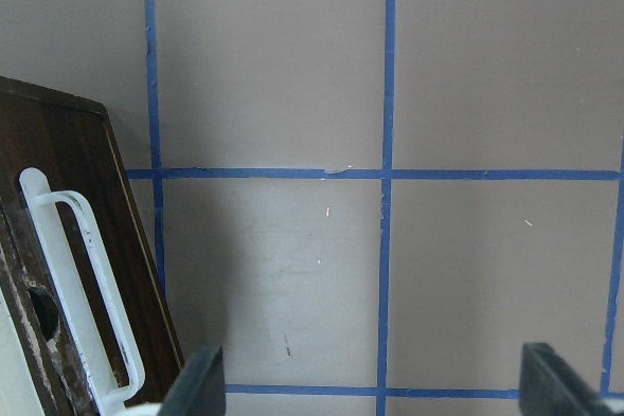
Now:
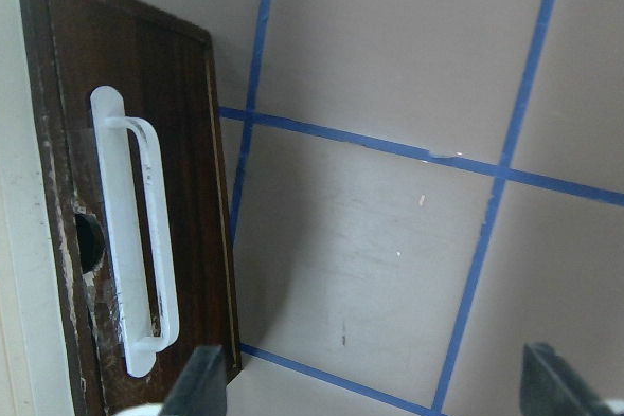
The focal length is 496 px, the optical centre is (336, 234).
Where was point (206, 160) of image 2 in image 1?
[125, 219]
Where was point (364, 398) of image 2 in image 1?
[319, 398]
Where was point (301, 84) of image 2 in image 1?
[199, 134]
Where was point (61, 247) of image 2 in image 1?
[23, 320]
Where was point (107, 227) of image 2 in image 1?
[57, 295]
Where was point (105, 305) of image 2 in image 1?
[71, 367]
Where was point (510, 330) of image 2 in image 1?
[424, 302]
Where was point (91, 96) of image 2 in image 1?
[20, 179]
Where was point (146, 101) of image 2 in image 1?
[64, 176]
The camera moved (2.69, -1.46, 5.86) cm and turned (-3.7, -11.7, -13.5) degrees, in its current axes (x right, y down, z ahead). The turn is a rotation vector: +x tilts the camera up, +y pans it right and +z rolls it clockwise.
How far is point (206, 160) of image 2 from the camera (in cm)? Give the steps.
Same point in image 1: (125, 219)
Lens distortion: small
Corrected for the turn = (125, 219) rotated by (3.7, 11.7, 13.5) degrees = (247, 154)
Disparity in x = 247 - 206 = 41 px
Pixels from centre = 247 - 336 = -89 px
Depth = (focal length * move right - pixels from centre * move ahead) / disparity = (496 * 2.69 - (-89) * 5.86) / 41 = (1334.24 - (-521.54)) / 41 = 1855.78 / 41 = 45.3 cm
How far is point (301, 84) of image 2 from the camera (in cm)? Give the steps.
Same point in image 1: (199, 134)
Lens distortion: small
Corrected for the turn = (199, 134) rotated by (3.7, 11.7, 13.5) degrees = (331, 87)
Disparity in x = 331 - 301 = 30 px
Pixels from centre = 331 - 336 = -5 px
Depth = (focal length * move right - pixels from centre * move ahead) / disparity = (496 * 2.69 - (-5) * 5.86) / 30 = (1334.24 - (-29.3)) / 30 = 1363.54 / 30 = 45.5 cm
